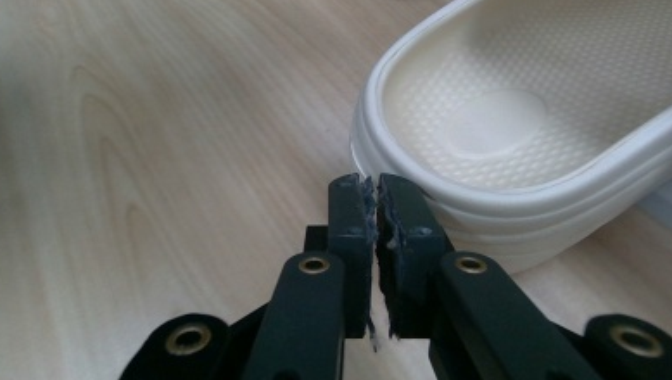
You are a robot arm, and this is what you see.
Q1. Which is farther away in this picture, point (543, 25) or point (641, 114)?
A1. Point (543, 25)

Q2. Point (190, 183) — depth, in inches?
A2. Around 7.2 in

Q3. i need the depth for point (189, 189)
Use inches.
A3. Around 7.1 in

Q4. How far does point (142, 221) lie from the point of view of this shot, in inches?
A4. Around 6.9 in

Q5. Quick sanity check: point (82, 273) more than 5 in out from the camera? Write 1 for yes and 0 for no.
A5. 1

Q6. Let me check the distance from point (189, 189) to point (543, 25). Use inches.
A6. Around 7.9 in

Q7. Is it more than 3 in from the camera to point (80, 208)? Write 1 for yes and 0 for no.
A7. 1

